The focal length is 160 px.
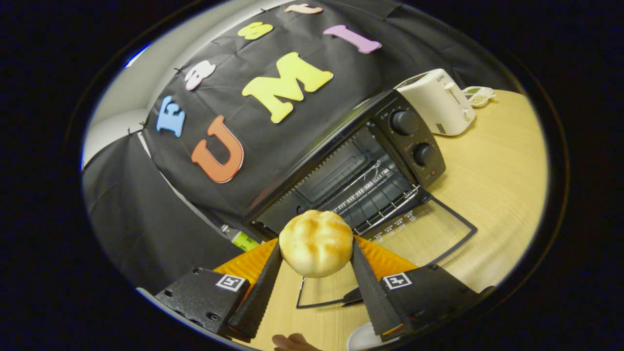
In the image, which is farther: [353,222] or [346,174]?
[346,174]

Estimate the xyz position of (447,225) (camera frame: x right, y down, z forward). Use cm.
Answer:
(18.8, 7.1, 16.1)

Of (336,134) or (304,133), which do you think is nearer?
(336,134)

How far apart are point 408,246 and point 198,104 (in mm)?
1123

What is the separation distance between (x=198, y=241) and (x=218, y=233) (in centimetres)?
14.7

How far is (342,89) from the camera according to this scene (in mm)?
540

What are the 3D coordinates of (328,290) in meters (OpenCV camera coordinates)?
(0.022, 0.220, 0.218)

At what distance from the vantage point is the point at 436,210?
198 millimetres

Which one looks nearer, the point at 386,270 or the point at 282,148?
the point at 386,270

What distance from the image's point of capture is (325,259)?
4.18 inches

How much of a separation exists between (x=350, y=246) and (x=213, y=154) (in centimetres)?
82.1

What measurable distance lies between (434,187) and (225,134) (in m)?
0.825

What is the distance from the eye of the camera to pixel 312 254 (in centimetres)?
10.8

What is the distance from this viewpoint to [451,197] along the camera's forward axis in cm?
18.7

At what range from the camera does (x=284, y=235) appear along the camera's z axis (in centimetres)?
13.0

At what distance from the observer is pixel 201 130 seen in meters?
0.665

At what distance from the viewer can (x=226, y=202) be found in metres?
0.753
